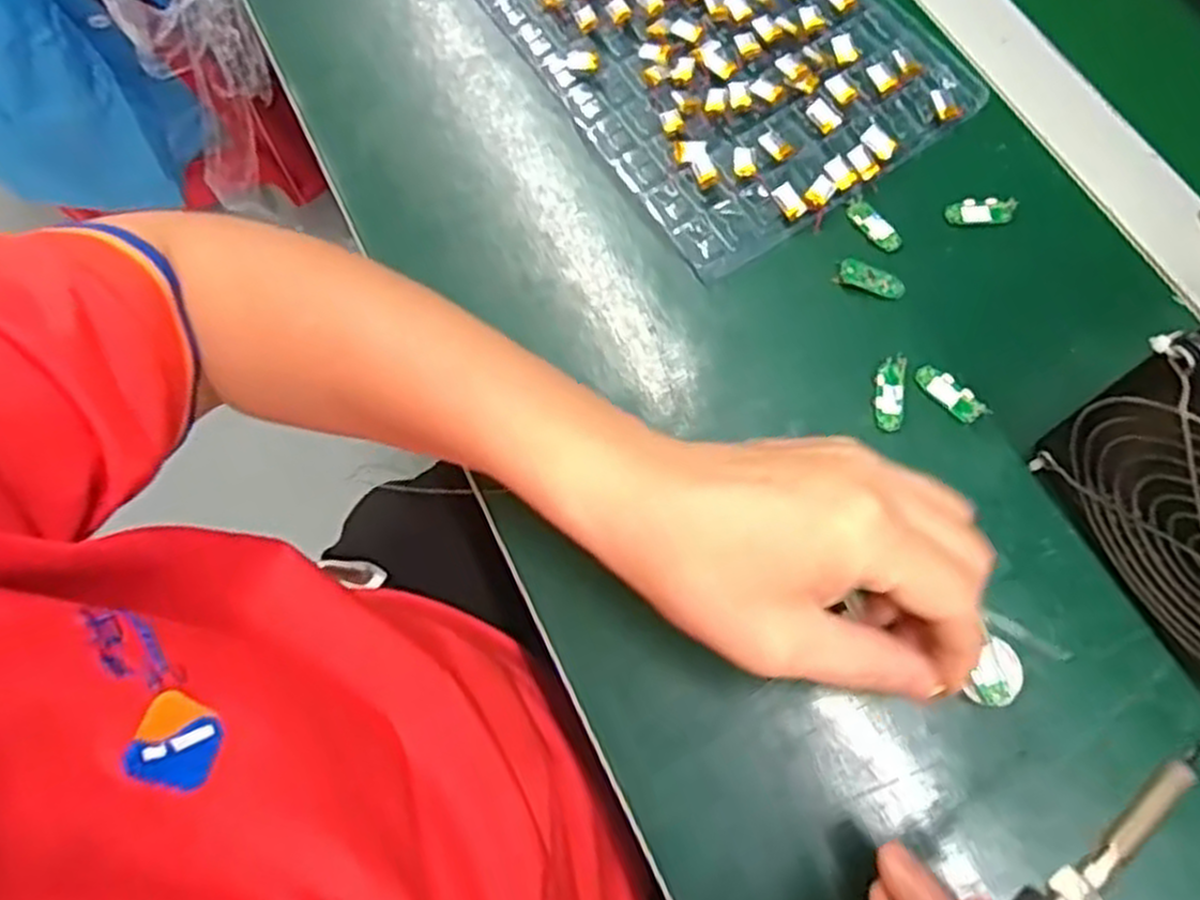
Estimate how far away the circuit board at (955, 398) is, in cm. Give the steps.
Opposite edges: (918, 368), (980, 419)
Physical size ~ 3.4 cm
Size in the image = sqrt((980 - 918)**2 + (419 - 368)**2) = 80 px
Focal length ~ 850 px
Depth = focal length * physical size / size in the image = 850 * 3.4 / 80 = 36.1 cm
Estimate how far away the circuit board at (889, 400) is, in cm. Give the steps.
Opposite edges: (891, 357), (886, 433)
Physical size ~ 3.2 cm
Size in the image = sqrt((891 - 886)**2 + (433 - 357)**2) = 76 px
Depth = focal length * physical size / size in the image = 850 * 3.2 / 76 = 35.8 cm
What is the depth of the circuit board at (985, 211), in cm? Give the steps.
Opposite edges: (944, 213), (1016, 209)
Physical size ~ 3.3 cm
Size in the image = sqrt((1016 - 944)**2 + (213 - 209)**2) = 72 px
Depth = focal length * physical size / size in the image = 850 * 3.3 / 72 = 39.0 cm
